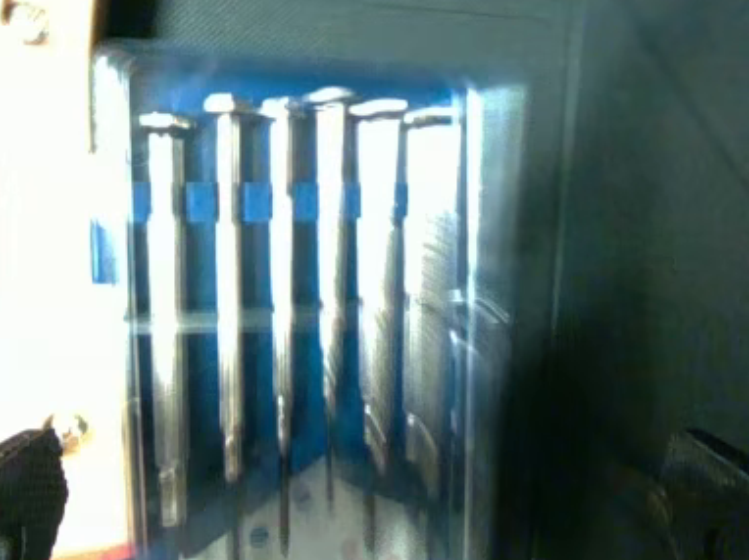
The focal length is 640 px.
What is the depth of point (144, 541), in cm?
12.4
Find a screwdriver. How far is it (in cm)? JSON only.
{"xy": [169, 126], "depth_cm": 11.7}
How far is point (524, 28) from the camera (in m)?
0.14
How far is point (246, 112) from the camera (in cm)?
12.1
